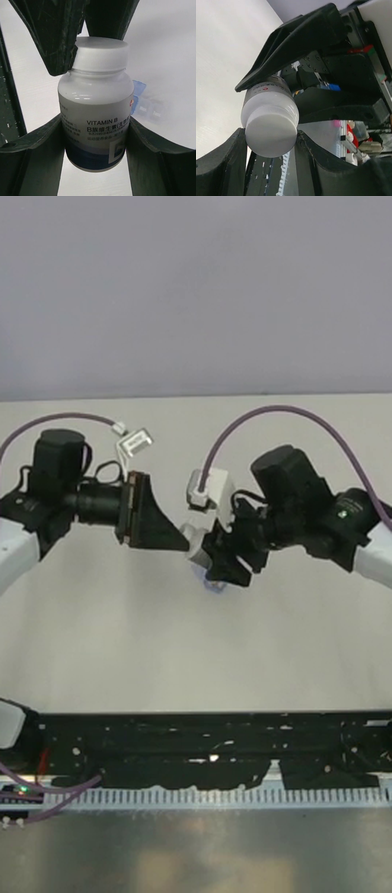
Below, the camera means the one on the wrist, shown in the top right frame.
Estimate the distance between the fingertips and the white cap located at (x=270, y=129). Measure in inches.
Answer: Roughly 0.8 in
